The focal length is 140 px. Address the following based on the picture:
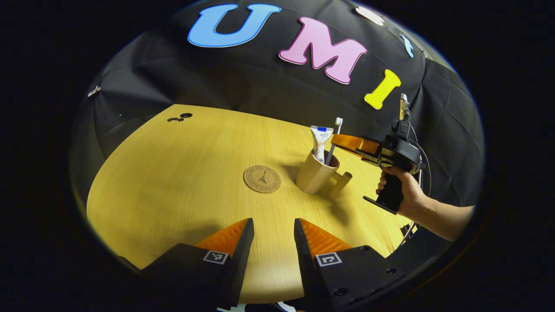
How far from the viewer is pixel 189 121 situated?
0.417m

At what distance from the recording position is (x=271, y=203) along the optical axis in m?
0.274

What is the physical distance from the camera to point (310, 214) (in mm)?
276

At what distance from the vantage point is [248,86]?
19.02 inches

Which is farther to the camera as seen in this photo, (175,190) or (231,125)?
(231,125)

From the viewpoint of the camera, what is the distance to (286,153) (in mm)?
439

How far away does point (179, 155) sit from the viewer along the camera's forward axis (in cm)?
28.9

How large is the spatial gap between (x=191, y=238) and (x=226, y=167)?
0.202 metres

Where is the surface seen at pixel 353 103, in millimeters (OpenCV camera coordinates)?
(387, -326, 576)

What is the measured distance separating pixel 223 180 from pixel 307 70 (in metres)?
0.538

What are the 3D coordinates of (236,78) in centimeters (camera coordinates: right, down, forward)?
(-15.9, -36.5, 44.3)

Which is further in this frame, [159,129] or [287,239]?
[159,129]

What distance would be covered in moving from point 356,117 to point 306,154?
45.1 centimetres

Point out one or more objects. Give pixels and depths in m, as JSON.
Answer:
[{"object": "yellow table", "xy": [173, 173], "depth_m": 0.242}, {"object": "white toothpaste tube", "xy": [321, 141], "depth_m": 0.270}, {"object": "round brown coaster", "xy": [261, 178], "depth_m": 0.319}, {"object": "beige cup", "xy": [313, 177], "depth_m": 0.300}]

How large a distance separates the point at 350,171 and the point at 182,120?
0.669m

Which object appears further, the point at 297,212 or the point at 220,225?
the point at 297,212

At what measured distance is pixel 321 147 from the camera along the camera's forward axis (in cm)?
27.7

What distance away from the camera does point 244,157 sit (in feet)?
1.198
